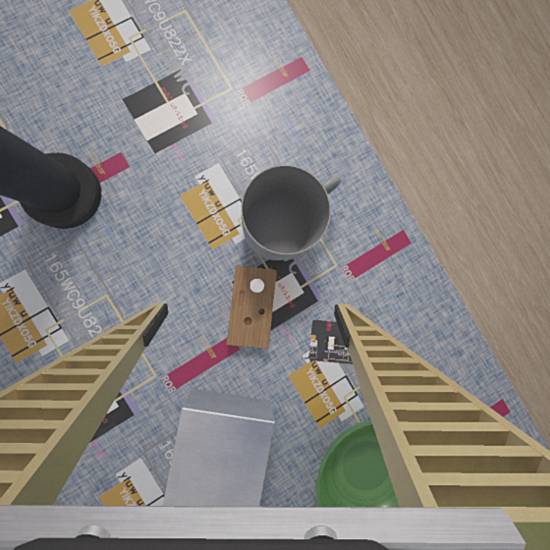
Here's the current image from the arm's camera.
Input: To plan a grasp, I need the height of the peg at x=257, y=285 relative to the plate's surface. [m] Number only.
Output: 0.039
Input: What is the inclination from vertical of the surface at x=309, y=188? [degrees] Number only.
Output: 1
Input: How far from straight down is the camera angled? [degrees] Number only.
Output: 6
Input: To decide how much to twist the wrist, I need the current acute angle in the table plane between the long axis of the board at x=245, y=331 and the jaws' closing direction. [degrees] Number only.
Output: 84
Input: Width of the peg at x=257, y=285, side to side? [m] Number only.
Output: 0.016
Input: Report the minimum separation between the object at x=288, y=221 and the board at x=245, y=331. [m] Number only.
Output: 0.013
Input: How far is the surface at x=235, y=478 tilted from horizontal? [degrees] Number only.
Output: 0
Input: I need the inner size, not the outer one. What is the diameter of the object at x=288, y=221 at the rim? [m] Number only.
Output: 0.091
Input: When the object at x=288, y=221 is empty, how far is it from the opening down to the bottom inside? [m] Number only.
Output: 0.092
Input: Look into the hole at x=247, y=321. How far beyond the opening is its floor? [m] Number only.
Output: 0.006
